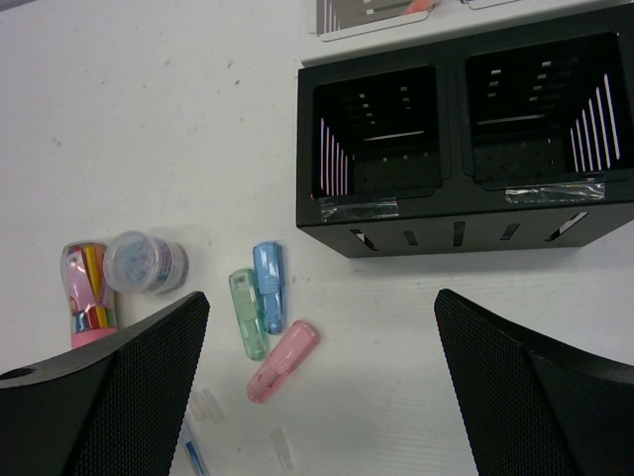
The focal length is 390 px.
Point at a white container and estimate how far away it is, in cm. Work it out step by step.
Position in the image: (142, 263)
Endpoints: (145, 291), (147, 234)
Size in pixels = sqrt((147 - 145)**2 + (291 - 234)**2) = 57 px
Actual size ~ 5.4 cm
Distance = focal length * actual size / size in pixels = 390 * 5.4 / 57 = 36.9 cm
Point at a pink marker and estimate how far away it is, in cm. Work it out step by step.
Position in the image: (300, 339)
Endpoints: (253, 402), (311, 325)
Size in pixels = sqrt((311 - 253)**2 + (402 - 325)**2) = 96 px
Actual size ~ 8.7 cm
Distance = focal length * actual size / size in pixels = 390 * 8.7 / 96 = 35.3 cm
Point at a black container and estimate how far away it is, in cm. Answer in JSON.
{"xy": [487, 141], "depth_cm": 31.6}
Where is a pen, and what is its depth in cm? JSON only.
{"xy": [188, 441], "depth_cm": 36.7}
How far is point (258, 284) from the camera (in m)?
0.366
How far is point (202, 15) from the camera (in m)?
0.467
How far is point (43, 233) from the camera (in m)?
0.478
